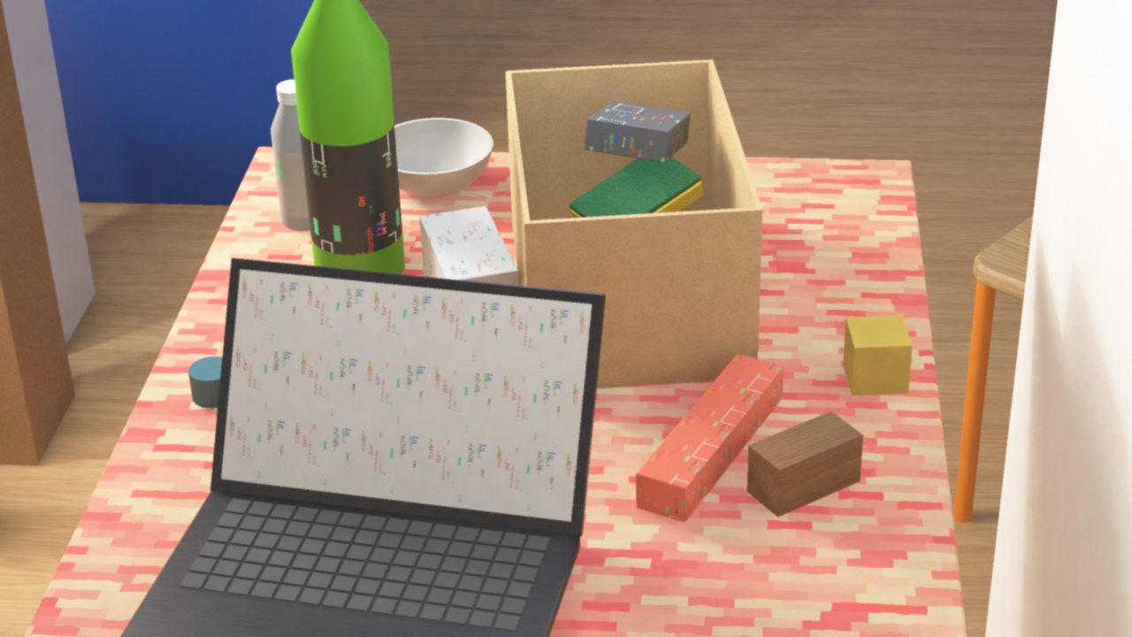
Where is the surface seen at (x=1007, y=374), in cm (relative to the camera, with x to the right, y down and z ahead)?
(76.1, 9.7, 344.8)

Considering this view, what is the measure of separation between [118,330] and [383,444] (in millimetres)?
2152

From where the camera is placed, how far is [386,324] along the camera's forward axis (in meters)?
1.595

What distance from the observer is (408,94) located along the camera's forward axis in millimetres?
4448

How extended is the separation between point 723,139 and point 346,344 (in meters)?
0.448

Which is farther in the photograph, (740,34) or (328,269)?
(740,34)

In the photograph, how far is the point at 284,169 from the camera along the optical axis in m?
1.976

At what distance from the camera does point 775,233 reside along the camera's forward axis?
1983mm

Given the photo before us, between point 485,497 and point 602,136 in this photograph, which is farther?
point 602,136

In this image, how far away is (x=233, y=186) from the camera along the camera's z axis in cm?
400.1

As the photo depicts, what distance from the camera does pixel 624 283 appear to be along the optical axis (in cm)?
170.3

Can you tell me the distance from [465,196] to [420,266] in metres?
0.145

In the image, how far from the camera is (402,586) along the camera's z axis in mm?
1515

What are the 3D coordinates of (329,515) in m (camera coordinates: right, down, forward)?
(-0.188, 0.157, 1.592)

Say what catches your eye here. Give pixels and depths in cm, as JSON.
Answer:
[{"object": "block", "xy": [804, 464], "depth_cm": 158.4}, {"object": "cap", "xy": [205, 381], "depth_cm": 173.2}]

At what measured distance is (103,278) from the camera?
12.463 ft

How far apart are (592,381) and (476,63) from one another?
10.139 ft

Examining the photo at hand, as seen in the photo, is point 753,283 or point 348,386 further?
point 753,283
